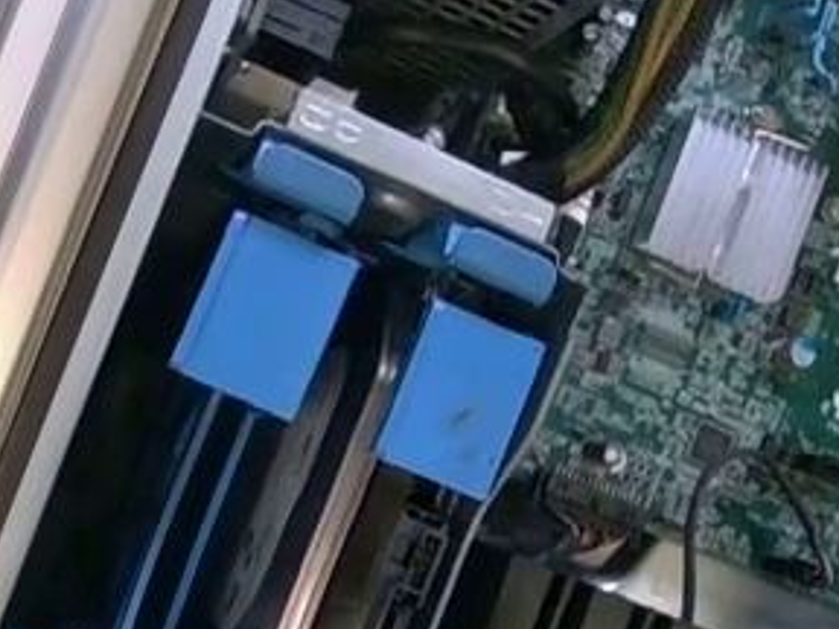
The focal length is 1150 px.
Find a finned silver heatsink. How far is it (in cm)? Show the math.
Location: (741, 190)
Endpoints: (711, 278), (762, 133)
Size in the image = sqrt((762 - 711)**2 + (278 - 133)**2) = 154 px
True size ~ 4.4 cm
Depth = focal length * true size / size in the image = 1150 * 4.4 / 154 = 32.9 cm
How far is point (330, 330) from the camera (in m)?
0.18
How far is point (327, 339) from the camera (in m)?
0.18
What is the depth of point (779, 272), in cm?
32.3
